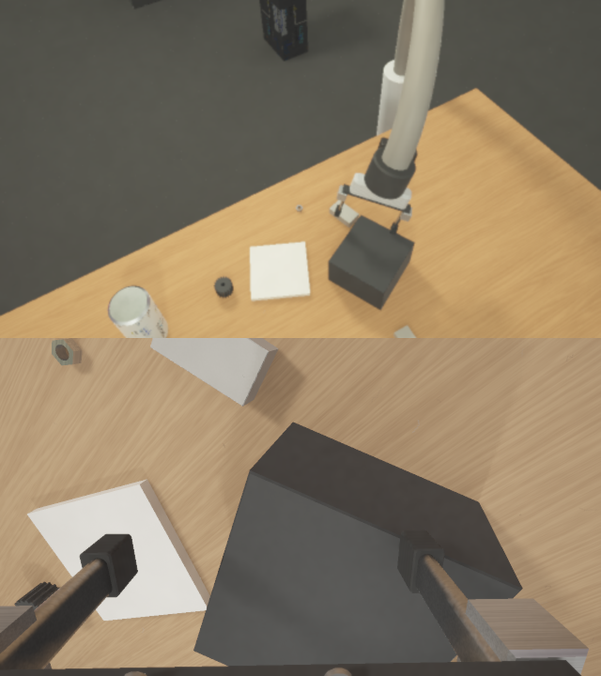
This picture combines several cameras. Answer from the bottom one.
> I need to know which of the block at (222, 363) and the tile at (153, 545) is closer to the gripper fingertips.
closer: the block
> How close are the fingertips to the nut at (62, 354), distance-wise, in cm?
roughly 17.4 cm
